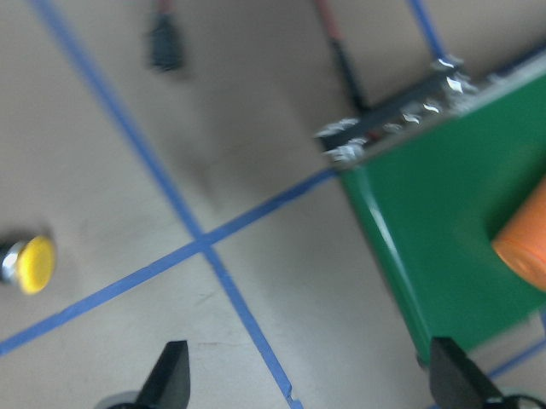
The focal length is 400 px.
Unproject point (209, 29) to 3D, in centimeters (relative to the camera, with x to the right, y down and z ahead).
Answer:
(-4.7, -12.8, 28.5)

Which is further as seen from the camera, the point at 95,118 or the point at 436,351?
the point at 95,118

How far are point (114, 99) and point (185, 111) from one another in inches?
1.97

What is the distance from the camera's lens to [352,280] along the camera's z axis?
13.04 inches

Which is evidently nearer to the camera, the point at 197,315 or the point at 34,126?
the point at 34,126

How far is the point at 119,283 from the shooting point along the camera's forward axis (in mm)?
307

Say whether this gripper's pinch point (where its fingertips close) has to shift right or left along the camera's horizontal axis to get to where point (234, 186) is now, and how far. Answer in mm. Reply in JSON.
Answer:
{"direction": "left", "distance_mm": 44}

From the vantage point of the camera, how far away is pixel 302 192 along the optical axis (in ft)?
1.023

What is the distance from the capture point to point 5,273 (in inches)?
11.01

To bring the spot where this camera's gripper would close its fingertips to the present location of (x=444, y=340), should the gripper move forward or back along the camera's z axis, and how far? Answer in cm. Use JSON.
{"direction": "back", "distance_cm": 2.1}

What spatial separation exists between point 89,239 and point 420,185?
0.241m

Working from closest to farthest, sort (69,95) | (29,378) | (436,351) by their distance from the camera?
(436,351) → (69,95) → (29,378)

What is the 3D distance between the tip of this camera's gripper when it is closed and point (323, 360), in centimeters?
19.9

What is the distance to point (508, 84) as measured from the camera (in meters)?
0.253

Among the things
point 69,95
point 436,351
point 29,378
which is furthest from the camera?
point 29,378

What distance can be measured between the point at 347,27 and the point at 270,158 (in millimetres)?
114

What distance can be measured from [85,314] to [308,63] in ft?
0.847

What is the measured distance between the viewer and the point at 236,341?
0.329 m

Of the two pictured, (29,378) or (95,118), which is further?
(29,378)

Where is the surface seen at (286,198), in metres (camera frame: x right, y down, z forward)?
(0.009, -0.006, 0.311)

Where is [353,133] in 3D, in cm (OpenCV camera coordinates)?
(5.0, -4.6, 25.1)

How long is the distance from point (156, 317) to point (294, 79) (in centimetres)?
21.5

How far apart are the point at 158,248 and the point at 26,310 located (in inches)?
4.33

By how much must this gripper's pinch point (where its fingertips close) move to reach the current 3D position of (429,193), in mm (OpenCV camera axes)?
(87, -65, 95)

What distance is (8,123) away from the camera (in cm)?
27.7

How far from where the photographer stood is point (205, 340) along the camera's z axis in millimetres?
325

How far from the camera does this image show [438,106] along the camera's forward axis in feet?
0.837
